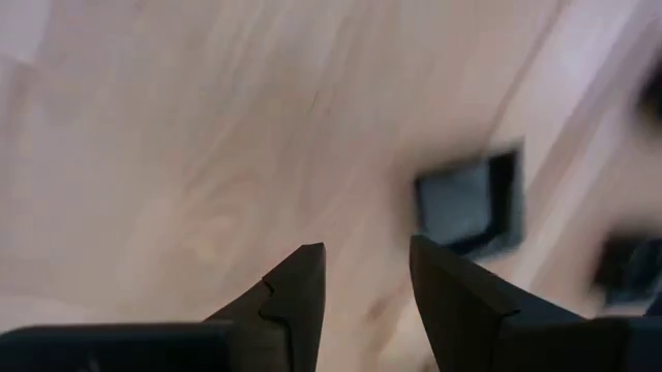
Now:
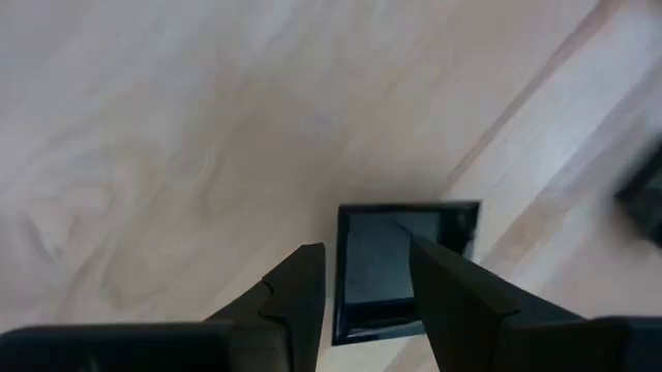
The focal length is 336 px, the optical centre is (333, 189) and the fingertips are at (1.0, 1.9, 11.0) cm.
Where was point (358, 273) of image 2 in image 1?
[435, 223]
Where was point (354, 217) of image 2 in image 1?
[423, 184]
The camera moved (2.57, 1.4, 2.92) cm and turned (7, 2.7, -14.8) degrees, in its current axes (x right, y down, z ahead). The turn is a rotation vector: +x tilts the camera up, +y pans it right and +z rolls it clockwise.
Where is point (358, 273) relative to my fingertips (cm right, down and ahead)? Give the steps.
In image 1: (435, 223)
Lens distortion: small
Corrected for the turn = (435, 223) rotated by (-7, -2.7, 14.8) degrees = (403, 288)
Shift in x = 403 - 358 = 45 px
Pixels from centre = 403 - 333 = 70 px
Depth = (focal length * move right - pixels from centre * move ahead) / shift = (336 * 2.57 - 70 * 2.92) / 45 = (863.52 - 204.4) / 45 = 659.12 / 45 = 14.6 cm
Right of the camera = (x - centre x) * depth / focal length = (358 - 333) * 14.6 / 336 = 1.1 cm
Down from the camera = (y - centre y) * depth / focal length = (273 - 189) * 14.6 / 336 = 3.6 cm
From the fingertips = (right, down, depth) - fingertips = (1.1, 3.6, 14.6) - (1.0, 1.9, 11.0) = (0.1, 1.7, 3.6) cm
Would the fingertips close on that exact spot? no
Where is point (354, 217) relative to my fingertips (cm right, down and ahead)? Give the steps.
In image 1: (423, 184)
Lens distortion: small
Corrected for the turn = (423, 184) rotated by (-7, -2.7, 14.8) degrees = (400, 246)
Shift in x = 400 - 354 = 46 px
Pixels from centre = 400 - 333 = 67 px
Depth = (focal length * move right - pixels from centre * move ahead) / shift = (336 * 2.57 - 67 * 2.92) / 46 = (863.52 - 195.64) / 46 = 667.88 / 46 = 14.5 cm
Right of the camera = (x - centre x) * depth / focal length = (354 - 333) * 14.5 / 336 = 0.9 cm
Down from the camera = (y - centre y) * depth / focal length = (217 - 189) * 14.5 / 336 = 1.2 cm
From the fingertips = (right, down, depth) - fingertips = (0.9, 1.2, 14.5) - (1.0, 1.9, 11.0) = (-0.1, -0.7, 3.5) cm
Would the fingertips close on that exact spot? no
